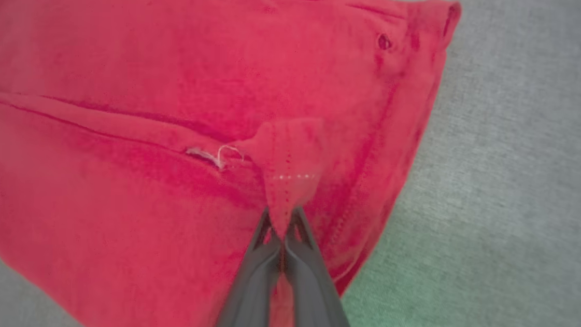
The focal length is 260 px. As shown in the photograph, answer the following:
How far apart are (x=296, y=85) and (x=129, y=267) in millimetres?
132

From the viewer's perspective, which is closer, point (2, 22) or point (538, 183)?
point (538, 183)

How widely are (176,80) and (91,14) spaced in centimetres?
9.8

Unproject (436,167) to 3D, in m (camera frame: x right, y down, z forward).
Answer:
(0.071, 0.002, 0.129)

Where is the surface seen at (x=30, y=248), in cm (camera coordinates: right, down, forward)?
(-15.6, 5.1, 13.9)

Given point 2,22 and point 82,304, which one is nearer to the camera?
point 82,304

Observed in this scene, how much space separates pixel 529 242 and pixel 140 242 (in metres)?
0.19

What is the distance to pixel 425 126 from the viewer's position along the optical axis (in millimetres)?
131

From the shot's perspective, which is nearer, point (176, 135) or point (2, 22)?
point (176, 135)

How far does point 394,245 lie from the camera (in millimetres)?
122

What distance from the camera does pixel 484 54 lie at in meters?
0.14

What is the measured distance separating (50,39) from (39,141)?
8.4cm

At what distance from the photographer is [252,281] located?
6.4 cm

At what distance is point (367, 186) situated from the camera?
0.408 ft

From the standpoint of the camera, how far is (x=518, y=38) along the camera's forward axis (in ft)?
0.47

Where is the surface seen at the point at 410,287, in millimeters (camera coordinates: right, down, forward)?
(54, 57, 118)

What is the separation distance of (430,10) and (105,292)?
0.730ft

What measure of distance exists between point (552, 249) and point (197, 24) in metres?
0.22

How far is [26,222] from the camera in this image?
142mm

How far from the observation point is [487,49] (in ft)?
0.47

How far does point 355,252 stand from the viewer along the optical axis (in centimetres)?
11.9
